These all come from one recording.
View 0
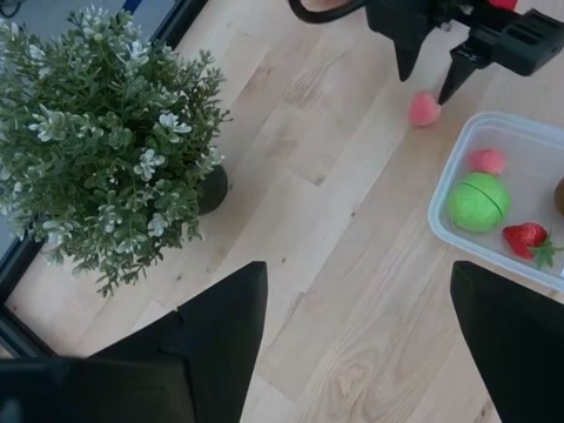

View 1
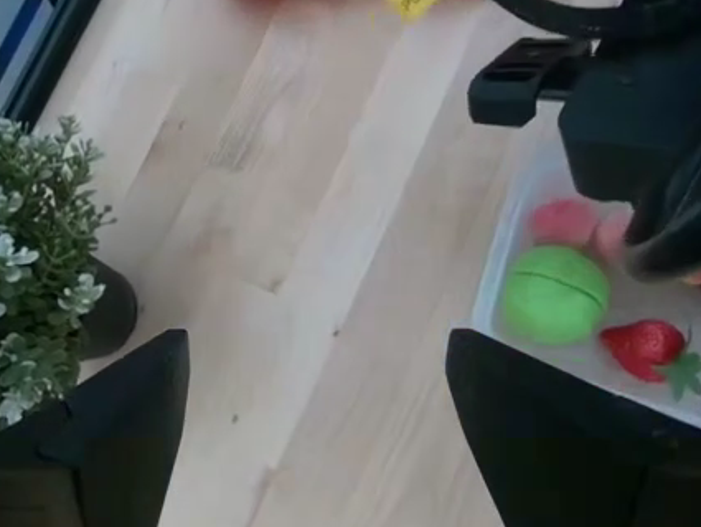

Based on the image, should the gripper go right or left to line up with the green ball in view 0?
Right
